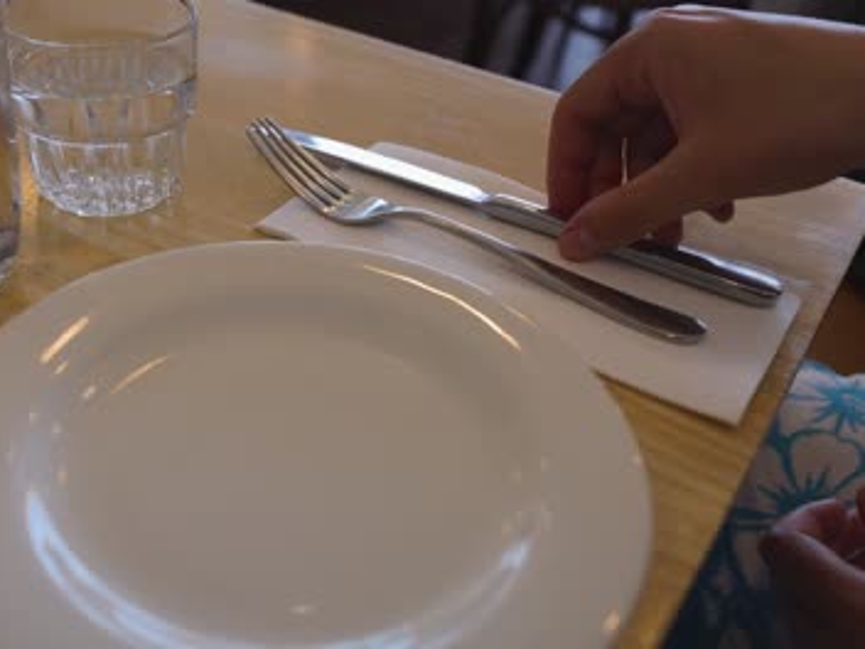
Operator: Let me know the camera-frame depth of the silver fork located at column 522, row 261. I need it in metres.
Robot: ~0.562 metres
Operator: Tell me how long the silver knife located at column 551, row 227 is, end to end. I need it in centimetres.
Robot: ~19.2 centimetres
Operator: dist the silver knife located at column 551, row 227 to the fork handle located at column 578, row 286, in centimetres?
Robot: ~4.6 centimetres
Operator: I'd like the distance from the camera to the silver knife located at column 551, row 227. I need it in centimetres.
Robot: ~58.9 centimetres
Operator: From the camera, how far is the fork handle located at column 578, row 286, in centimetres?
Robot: ~55.0 centimetres
